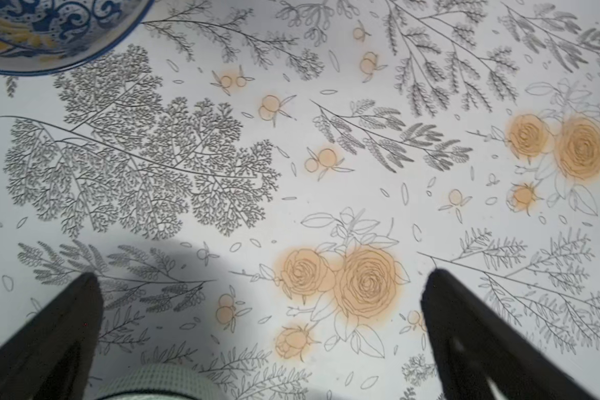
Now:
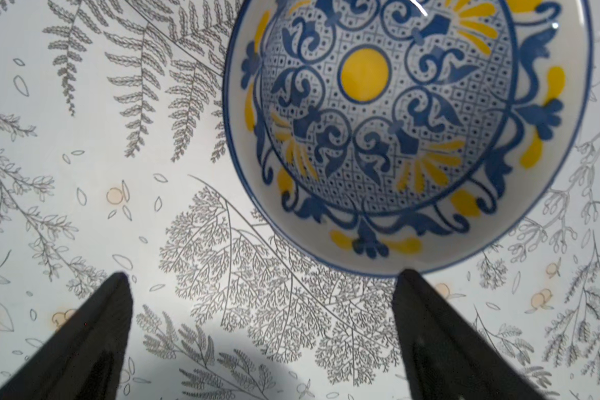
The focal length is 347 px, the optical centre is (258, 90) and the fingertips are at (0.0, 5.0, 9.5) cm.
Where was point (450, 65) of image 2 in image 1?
out of view
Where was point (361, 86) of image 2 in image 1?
out of view
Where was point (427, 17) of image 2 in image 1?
out of view
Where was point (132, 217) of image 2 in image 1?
out of view
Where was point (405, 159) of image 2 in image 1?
[130, 2]
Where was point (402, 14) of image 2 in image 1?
out of view
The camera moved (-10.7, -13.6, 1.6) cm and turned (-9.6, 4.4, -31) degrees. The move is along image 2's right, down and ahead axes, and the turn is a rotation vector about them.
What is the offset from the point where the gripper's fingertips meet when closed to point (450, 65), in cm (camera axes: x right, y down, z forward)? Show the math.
Same point in image 1: out of view, so can't triangulate
Estimated depth ~ 15.3 cm
Right of the camera = (x - centre x) * depth / focal length = (450 - 258) * 15.3 / 347 = 8.5 cm
Down from the camera = (y - centre y) * depth / focal length = (65 - 90) * 15.3 / 347 = -1.1 cm
From the fingertips = (right, down, depth) - fingertips = (8.5, -1.1, 15.3) - (0.0, 5.0, 9.5) = (8.5, -6.1, 5.8) cm
If I closed now, would that point be between the fingertips? no
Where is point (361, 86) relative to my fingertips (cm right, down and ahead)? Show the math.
Same point in image 1: out of view, so can't triangulate
Estimated depth ~ 15.7 cm
Right of the camera = (x - centre x) * depth / focal length = (361 - 258) * 15.7 / 347 = 4.7 cm
Down from the camera = (y - centre y) * depth / focal length = (86 - 90) * 15.7 / 347 = -0.2 cm
From the fingertips = (right, down, depth) - fingertips = (4.7, -0.2, 15.7) - (0.0, 5.0, 9.5) = (4.7, -5.2, 6.2) cm
If I closed now, would that point be between the fingertips? no
